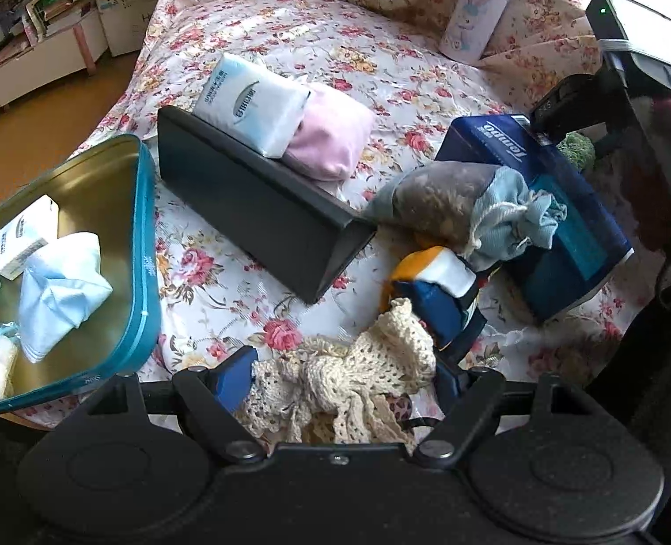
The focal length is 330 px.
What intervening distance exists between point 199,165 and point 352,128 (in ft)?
0.373

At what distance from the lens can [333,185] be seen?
245 mm

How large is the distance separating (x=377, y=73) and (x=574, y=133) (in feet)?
0.763

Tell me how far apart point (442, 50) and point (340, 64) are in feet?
0.574

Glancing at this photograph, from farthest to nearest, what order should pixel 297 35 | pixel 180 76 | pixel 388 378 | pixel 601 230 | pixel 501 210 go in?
pixel 297 35 > pixel 180 76 > pixel 601 230 > pixel 501 210 > pixel 388 378

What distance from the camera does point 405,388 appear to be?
125 mm

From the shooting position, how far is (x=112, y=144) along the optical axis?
9.08 inches

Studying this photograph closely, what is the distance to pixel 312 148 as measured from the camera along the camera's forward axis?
0.727 feet

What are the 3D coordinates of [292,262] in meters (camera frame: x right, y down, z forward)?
(-0.025, -0.006, 0.193)

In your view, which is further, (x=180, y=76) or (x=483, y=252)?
(x=180, y=76)

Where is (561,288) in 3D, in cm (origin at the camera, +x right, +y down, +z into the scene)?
(15.1, 1.0, 18.3)

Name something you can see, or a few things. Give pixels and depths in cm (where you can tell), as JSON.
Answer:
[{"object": "open teal tin", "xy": [144, 270], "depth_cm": 17.8}, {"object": "floral bedspread", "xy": [259, 306], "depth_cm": 20.4}, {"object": "pink pouch", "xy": [333, 133], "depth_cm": 21.9}, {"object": "pale blue cloth", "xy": [59, 291], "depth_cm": 15.0}, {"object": "small tissue pack", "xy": [27, 236]}, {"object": "drawstring bag", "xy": [462, 204], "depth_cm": 17.4}]

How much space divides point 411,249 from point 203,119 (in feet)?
0.580

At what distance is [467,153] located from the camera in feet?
0.722

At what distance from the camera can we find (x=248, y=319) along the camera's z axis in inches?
7.85

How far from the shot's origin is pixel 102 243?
218 mm

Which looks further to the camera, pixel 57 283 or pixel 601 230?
pixel 601 230

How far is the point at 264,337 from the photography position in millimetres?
195
